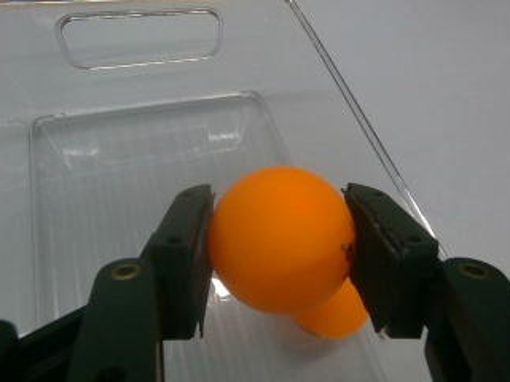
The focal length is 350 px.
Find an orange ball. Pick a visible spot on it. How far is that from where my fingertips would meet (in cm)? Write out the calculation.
Where the fingertips would meet: pixel (275, 213), depth ≈ 11.4 cm
Orange ball: pixel (279, 239), depth ≈ 7.9 cm
Ahead = object depth − fingertip depth = 7.9 − 11.4 = -3.5 cm
Right of the fingertips ≈ -0.2 cm
Down from the fingertips ≈ 0.4 cm
Straight-line distance = √(ahead² + right² + down²) = √((-3.5)² + (-0.2)² + 0.4²) = 3.5 cm
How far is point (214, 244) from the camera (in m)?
0.088
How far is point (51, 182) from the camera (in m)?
0.198
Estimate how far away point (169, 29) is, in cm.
27.2
